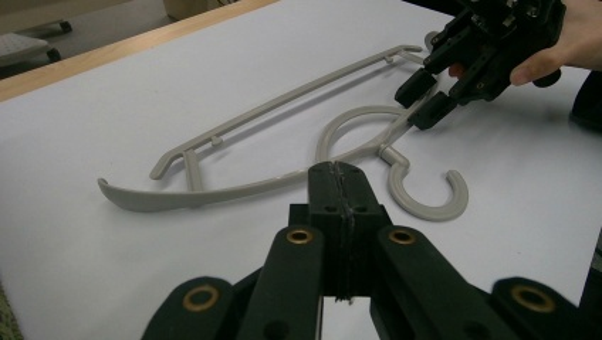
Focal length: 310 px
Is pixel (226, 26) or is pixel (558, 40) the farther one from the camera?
pixel (226, 26)
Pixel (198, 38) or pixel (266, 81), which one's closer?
pixel (266, 81)
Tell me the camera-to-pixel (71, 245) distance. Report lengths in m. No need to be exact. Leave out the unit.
0.21
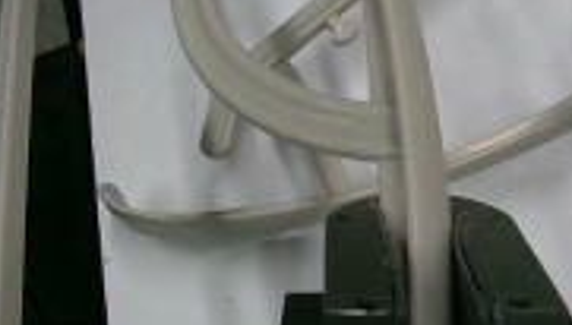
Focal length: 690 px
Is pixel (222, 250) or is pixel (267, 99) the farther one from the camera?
pixel (222, 250)
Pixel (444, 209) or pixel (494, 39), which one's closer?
pixel (444, 209)
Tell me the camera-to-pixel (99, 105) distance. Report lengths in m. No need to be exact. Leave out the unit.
0.26
